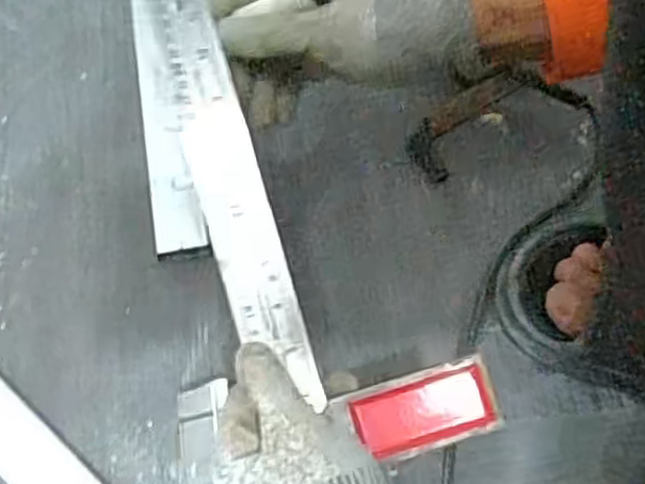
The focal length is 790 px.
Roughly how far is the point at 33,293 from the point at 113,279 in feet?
0.19

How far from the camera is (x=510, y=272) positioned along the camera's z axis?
56.6 centimetres

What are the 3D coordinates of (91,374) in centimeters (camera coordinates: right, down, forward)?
(-16.0, 9.2, 54.9)

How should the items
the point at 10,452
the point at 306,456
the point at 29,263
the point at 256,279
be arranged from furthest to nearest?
1. the point at 29,263
2. the point at 10,452
3. the point at 256,279
4. the point at 306,456

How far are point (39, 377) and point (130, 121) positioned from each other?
0.21 m

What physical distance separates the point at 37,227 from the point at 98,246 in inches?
1.95

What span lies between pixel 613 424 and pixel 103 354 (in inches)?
14.04

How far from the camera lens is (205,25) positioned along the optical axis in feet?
1.53

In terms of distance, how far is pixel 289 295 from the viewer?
44.6 centimetres

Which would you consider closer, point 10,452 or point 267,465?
point 267,465

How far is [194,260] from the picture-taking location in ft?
1.90

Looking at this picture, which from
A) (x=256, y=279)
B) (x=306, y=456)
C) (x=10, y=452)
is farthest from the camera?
(x=10, y=452)

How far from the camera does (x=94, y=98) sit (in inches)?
25.16

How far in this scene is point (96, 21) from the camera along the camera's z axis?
0.67 metres

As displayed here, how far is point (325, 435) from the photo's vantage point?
383 mm

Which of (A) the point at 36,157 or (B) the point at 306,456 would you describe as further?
(A) the point at 36,157

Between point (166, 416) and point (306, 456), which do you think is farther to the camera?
point (166, 416)

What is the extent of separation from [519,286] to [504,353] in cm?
4.9

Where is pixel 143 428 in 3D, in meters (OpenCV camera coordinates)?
(-0.121, 0.126, 0.538)

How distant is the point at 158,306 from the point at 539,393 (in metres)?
0.28

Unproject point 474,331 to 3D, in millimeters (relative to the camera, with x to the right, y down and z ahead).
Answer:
(108, 63, 561)

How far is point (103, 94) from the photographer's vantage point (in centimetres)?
64.0

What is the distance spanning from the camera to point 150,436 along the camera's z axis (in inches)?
21.15
